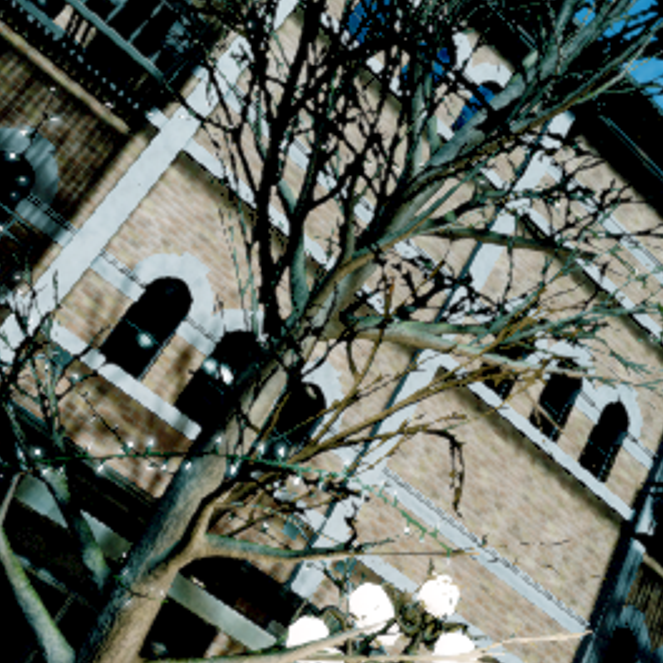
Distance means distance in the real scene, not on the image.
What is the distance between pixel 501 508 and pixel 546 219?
393cm

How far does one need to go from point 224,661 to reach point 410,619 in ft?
3.87

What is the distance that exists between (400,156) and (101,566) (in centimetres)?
697

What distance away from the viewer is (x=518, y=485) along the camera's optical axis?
1045 centimetres

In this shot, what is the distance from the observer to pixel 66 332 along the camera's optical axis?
26.1 feet

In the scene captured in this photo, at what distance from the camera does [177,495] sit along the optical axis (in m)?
4.46

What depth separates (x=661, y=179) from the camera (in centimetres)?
1198

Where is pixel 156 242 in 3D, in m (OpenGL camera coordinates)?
(-1.89, 0.98, -8.54)

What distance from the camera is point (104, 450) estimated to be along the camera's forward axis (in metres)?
8.11

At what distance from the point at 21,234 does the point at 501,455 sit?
6316mm

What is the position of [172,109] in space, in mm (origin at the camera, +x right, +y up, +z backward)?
(-1783, 2494, -8736)

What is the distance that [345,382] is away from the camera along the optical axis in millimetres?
9434

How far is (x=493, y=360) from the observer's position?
503 cm

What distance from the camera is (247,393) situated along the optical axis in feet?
15.3

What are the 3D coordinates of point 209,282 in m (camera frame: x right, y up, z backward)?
(-1.35, 0.56, -8.77)

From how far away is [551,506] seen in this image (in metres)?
10.7

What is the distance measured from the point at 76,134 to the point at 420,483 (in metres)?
5.60

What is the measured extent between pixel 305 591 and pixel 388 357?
110 inches
